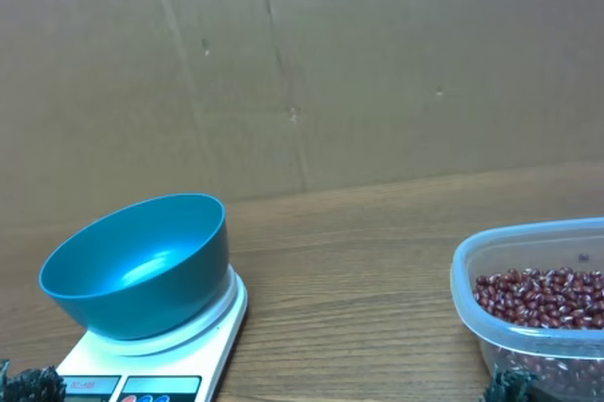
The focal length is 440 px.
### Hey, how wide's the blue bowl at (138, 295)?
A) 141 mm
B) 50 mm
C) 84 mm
A) 141 mm

